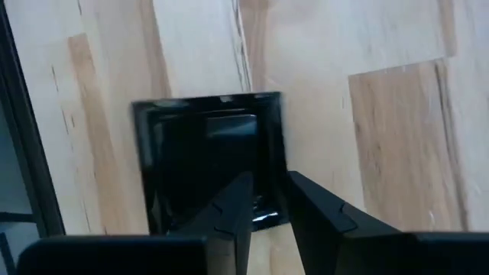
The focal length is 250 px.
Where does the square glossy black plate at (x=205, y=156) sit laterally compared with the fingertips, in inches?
left: 1.2 inches
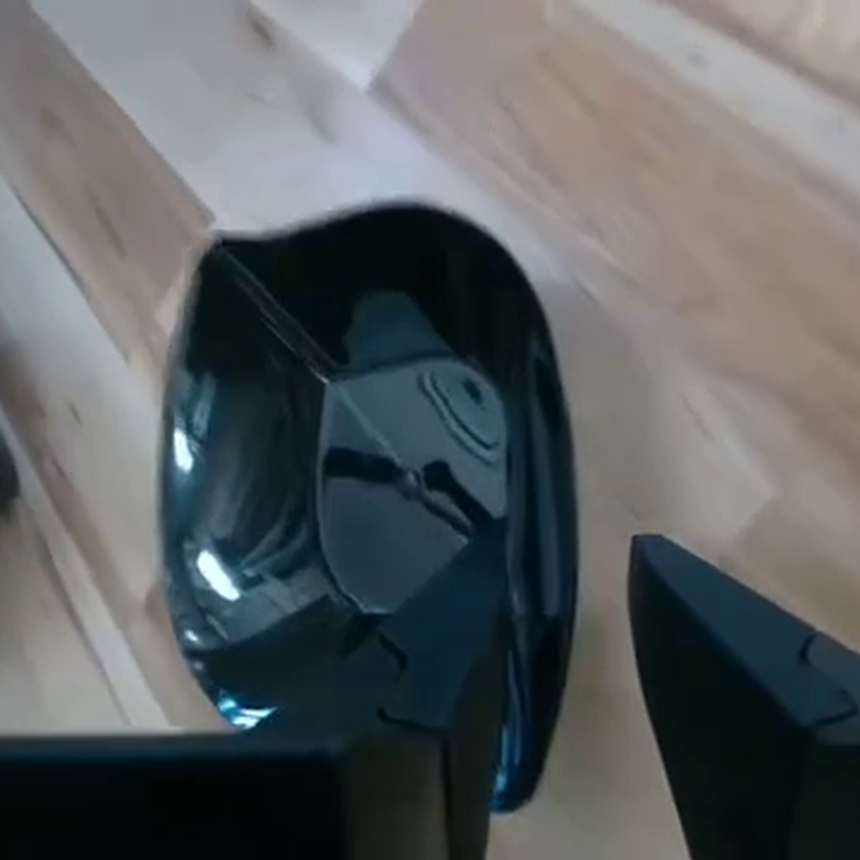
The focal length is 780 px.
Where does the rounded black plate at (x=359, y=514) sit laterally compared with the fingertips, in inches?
left: 1.5 inches
